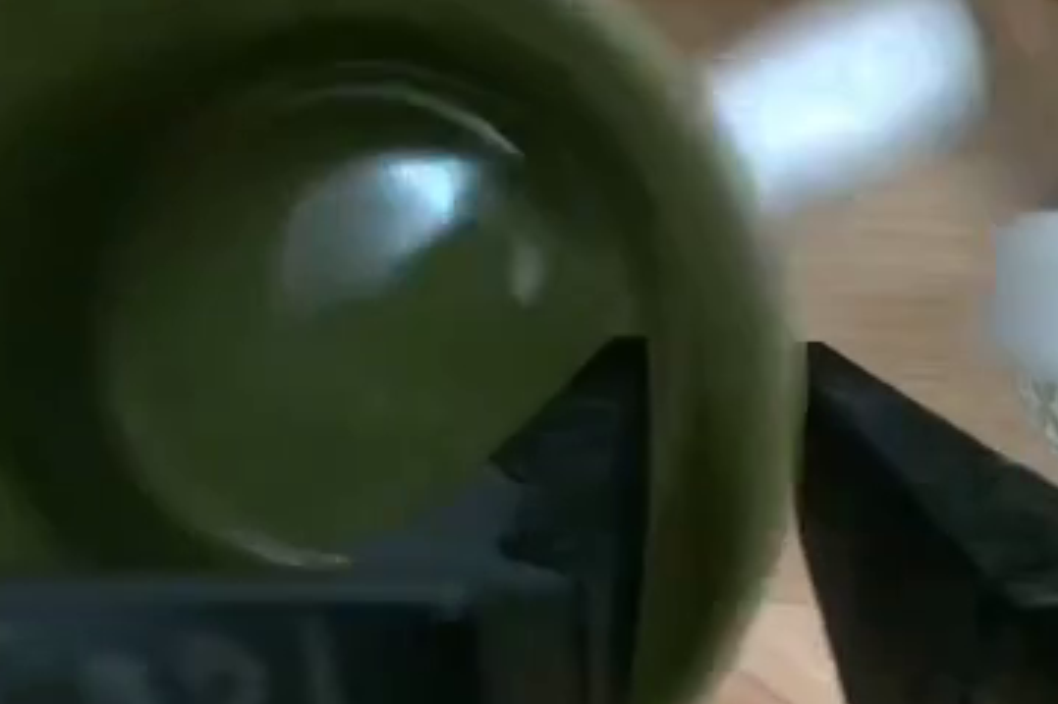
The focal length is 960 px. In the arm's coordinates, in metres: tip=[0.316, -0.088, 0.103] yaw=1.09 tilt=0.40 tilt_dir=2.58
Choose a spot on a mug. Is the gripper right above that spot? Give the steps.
Mug: at (240, 304)
Spot straight below the gripper: (668, 328)
Offset right in the image: about -0.068 m
Offset up in the image: about 0.006 m
Image right, in the arm's axes = (cos(yaw), sin(yaw)) = (cos(1.09), sin(1.09)) = (0.462, 0.887)
Image up, in the arm's axes = (-sin(yaw), cos(yaw)) = (-0.887, 0.462)
Move = offset right * image right + offset up * image up = -0.068 * (0.462, 0.887) + 0.006 * (-0.887, 0.462) = (-0.037, -0.058) m
New position = tip + move = (0.316, -0.088) + (-0.037, -0.058) = (0.279, -0.146) m
Distance to move = sqrt((-0.037)^2 + (-0.058)^2) = 0.069 m
Lined up (within 0.02 m)? 0.069 >= 0.02, so no
